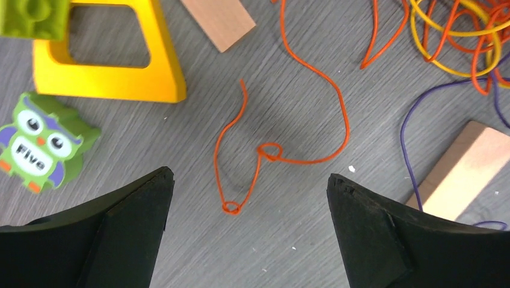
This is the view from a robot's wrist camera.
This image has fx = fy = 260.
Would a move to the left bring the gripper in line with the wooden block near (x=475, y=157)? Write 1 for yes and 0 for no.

0

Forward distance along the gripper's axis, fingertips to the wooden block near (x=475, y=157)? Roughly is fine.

Approx. 1 centimetre

